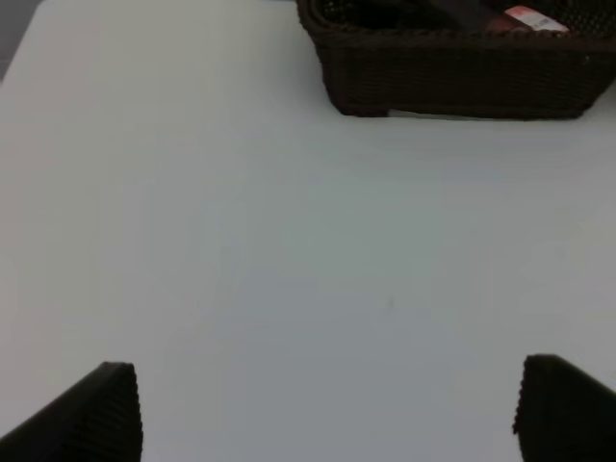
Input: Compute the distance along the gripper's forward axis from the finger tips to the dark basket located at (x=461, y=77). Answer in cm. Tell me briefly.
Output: Roughly 38.6 centimetres ahead of the tips.
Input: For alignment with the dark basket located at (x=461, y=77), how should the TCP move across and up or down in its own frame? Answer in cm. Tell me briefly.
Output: It needs 11.9 centimetres right and 0.5 centimetres up.
